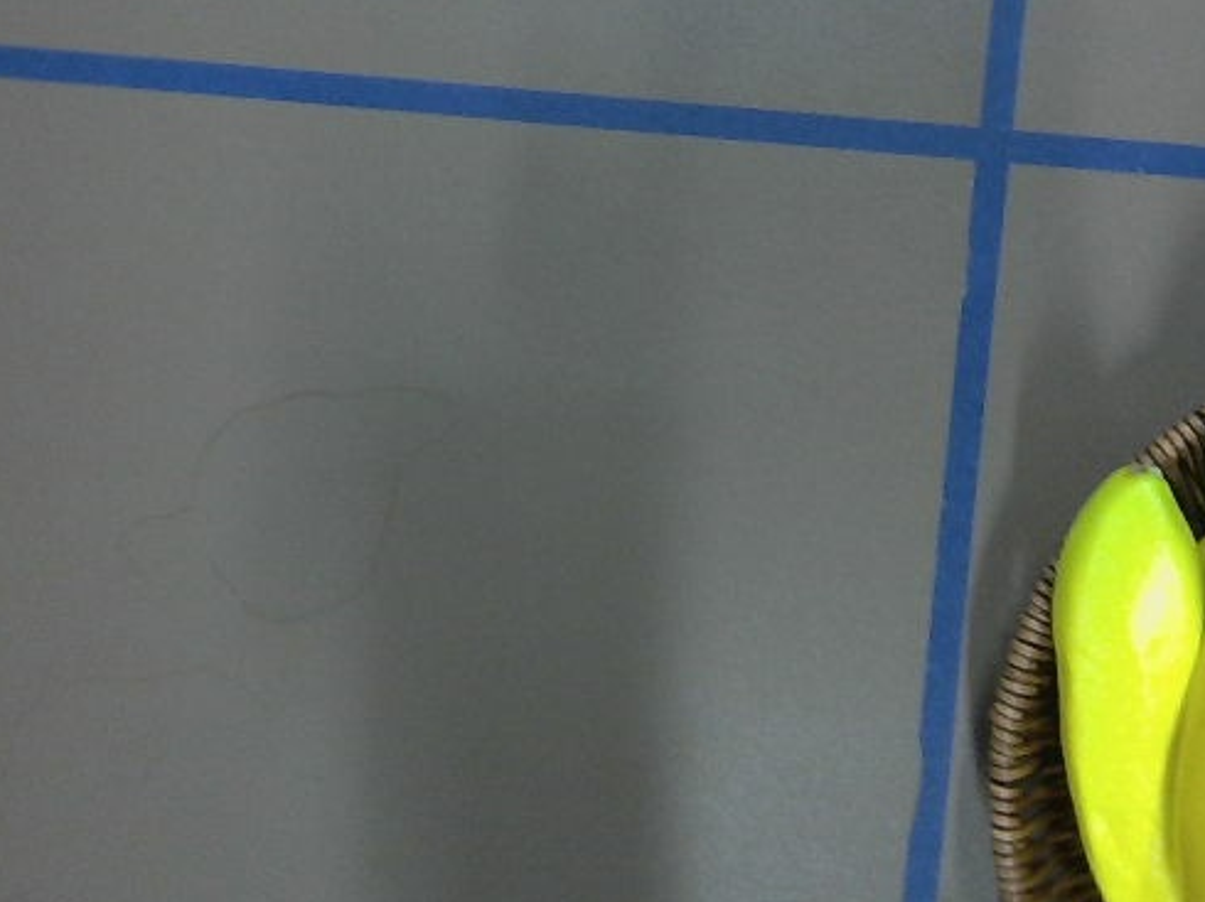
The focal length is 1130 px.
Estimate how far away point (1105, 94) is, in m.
0.34
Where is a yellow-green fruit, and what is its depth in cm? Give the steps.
Pixel: (1129, 583)
Edges: (1061, 690), (1184, 690)
Size in pixels = 1184 - 1061 = 123 px
Physical size: about 2.9 cm
Depth = focal length * physical size / size in pixels = 1130 * 2.9 / 123 = 26.6 cm
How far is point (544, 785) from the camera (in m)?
0.34
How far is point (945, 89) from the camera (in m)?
0.34
